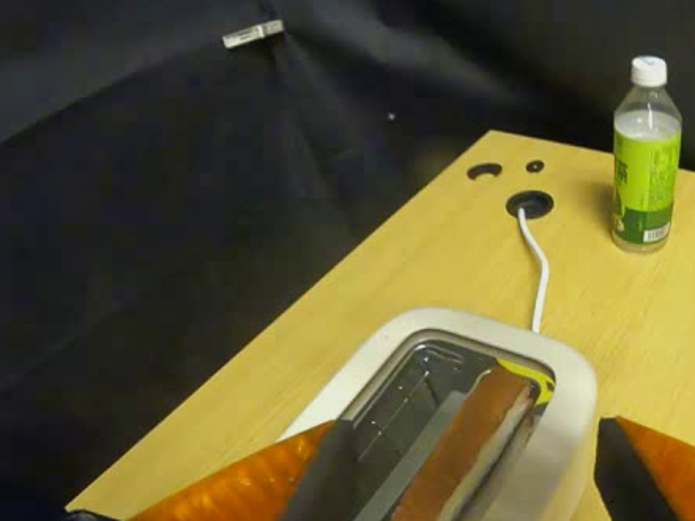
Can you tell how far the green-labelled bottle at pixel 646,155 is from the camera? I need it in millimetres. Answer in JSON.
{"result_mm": 397}
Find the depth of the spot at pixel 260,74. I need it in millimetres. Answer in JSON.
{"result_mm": 938}
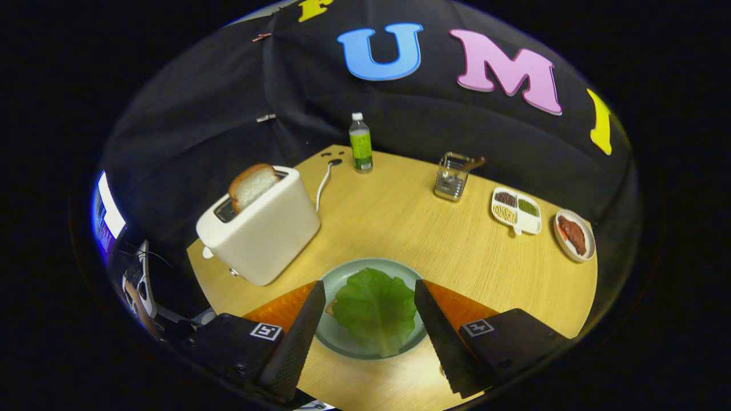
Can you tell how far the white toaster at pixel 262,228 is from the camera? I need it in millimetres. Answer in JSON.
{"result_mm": 269}
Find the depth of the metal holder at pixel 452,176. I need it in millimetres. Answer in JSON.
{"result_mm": 409}
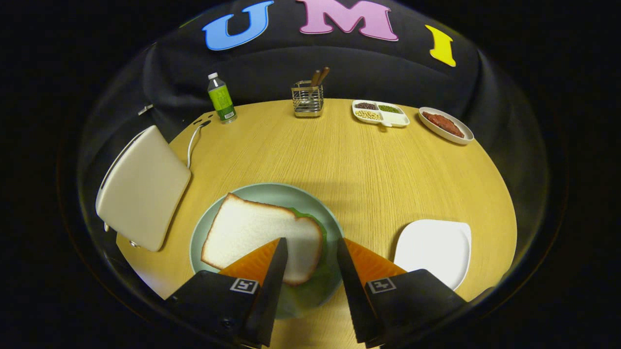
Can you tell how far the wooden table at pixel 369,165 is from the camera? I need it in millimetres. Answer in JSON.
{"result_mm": 271}
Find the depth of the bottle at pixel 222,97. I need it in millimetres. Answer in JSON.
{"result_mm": 402}
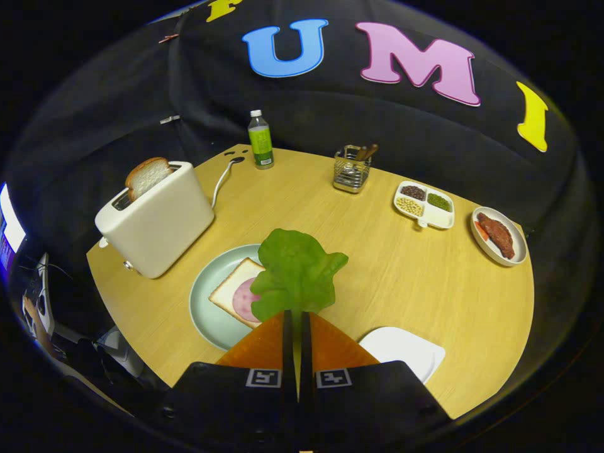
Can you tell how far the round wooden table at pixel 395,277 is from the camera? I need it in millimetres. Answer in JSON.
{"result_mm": 315}
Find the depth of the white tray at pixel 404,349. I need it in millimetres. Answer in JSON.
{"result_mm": 212}
